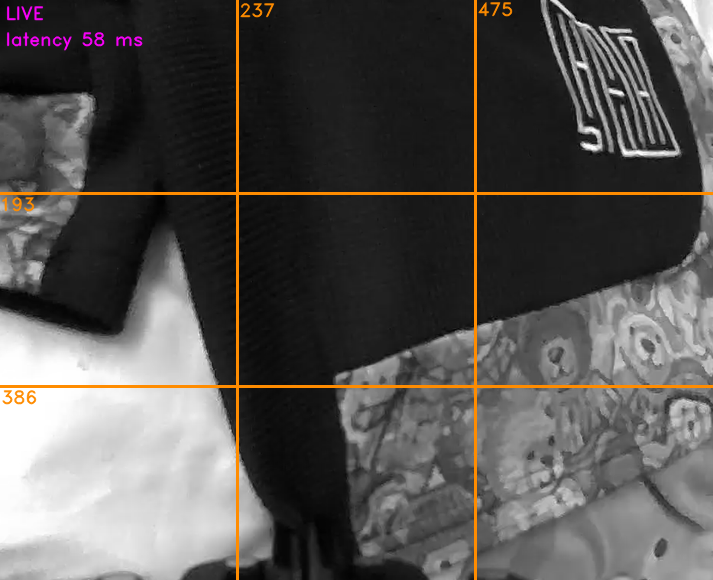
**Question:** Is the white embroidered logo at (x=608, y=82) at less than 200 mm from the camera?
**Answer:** no

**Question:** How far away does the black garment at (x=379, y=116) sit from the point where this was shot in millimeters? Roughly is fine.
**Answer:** 183 mm

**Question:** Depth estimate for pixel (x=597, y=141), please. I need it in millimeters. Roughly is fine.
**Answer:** 231 mm

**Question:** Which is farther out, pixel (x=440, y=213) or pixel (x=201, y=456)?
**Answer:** pixel (x=440, y=213)

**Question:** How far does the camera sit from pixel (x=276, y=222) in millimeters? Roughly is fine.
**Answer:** 158 mm

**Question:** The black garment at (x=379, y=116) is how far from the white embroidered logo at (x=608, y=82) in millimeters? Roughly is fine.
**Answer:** 139 mm

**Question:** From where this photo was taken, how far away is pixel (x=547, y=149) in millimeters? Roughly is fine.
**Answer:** 214 mm

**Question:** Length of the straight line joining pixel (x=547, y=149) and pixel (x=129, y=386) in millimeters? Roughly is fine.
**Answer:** 177 mm

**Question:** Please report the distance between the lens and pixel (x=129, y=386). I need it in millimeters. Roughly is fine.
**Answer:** 145 mm

